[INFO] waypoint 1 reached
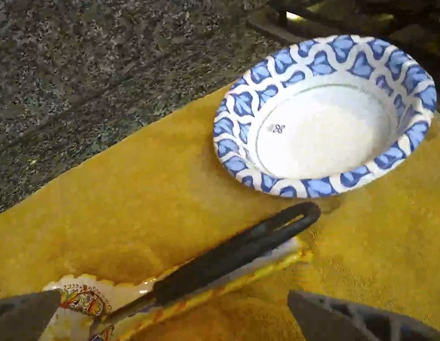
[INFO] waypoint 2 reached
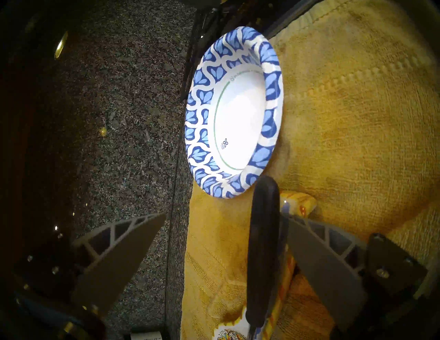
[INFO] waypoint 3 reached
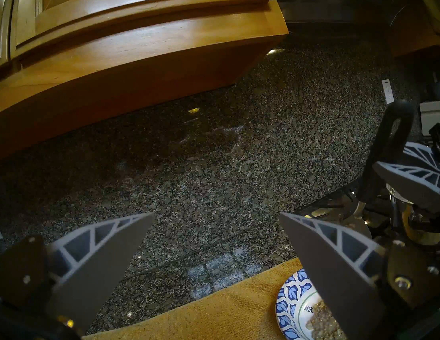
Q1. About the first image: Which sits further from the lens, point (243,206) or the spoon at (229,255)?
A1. Of the spoon at (229,255) and point (243,206), the more remote from the camera is point (243,206).

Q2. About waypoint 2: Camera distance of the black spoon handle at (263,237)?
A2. The range from the camera to the black spoon handle at (263,237) is 3.9 inches.

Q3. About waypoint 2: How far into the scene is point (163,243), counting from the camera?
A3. Point (163,243) has a depth from the camera of 20.5 inches.

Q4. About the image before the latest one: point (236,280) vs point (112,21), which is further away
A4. As for point (236,280) and point (112,21), the farther away is point (112,21).

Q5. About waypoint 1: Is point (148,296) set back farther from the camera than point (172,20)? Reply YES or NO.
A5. NO.

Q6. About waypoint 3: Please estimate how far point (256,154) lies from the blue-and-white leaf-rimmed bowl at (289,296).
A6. Measured point to point, point (256,154) and the blue-and-white leaf-rimmed bowl at (289,296) are 15.9 inches apart.

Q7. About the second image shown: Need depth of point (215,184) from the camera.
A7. Point (215,184) lies at roughly 7.5 inches from the camera.

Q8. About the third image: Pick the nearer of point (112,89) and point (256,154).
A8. Of point (112,89) and point (256,154), nearest the camera position is point (112,89).

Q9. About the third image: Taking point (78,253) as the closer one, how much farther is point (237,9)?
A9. Point (237,9) is farther from the camera than point (78,253) by 8.2 inches.

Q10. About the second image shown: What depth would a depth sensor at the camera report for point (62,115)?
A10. From where the picture was taken, point (62,115) is about 15.3 inches away.

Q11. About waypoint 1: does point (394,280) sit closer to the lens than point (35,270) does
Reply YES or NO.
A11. YES.

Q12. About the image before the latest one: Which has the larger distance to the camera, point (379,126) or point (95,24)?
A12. Given point (379,126) and point (95,24), the farther one from the lens is point (95,24).

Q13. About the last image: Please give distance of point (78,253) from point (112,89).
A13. From point (78,253) to point (112,89) it is 12.9 inches.

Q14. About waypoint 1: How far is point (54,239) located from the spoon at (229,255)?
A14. The distance of point (54,239) from the spoon at (229,255) is about 8.6 inches.

